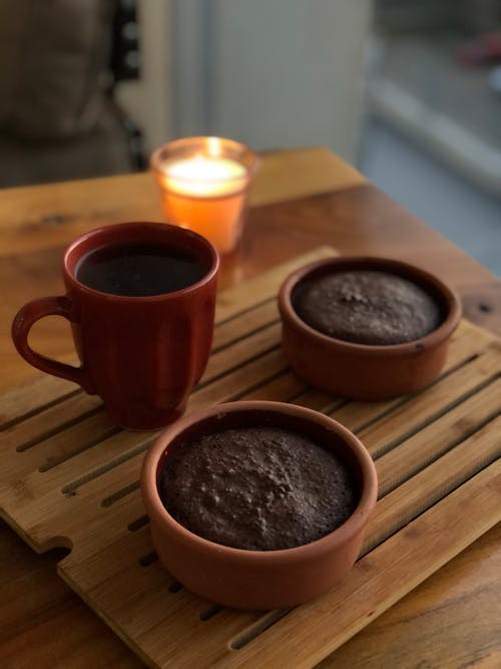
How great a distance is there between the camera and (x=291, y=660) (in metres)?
0.51

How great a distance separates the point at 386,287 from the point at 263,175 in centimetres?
42

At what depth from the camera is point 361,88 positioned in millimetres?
1999

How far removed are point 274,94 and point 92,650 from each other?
69.9 inches

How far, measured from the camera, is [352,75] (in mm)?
1984

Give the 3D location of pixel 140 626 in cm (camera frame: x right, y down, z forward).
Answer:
(-7, 17, 53)

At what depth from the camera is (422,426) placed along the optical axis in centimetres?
71

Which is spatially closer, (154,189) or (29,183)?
(154,189)

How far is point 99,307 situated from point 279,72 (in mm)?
1606

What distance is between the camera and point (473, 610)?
0.57 m

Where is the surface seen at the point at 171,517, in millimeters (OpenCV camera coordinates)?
(-48, 112, 538)

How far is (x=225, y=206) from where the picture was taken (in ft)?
3.11

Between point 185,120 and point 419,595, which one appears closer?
point 419,595

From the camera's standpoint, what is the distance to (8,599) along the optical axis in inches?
22.4

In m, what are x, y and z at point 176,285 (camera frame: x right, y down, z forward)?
(-0.05, -0.04, 0.65)

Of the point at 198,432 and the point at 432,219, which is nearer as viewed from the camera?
the point at 198,432

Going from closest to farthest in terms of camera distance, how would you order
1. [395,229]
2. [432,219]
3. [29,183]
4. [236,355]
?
[236,355] → [395,229] → [29,183] → [432,219]

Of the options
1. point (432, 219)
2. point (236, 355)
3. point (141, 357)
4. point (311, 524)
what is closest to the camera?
point (311, 524)

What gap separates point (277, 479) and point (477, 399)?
0.82 feet

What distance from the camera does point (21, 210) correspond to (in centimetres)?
102

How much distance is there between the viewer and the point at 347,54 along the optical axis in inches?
77.3

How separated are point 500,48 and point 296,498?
7.40 ft

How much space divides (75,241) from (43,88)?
1.08 m
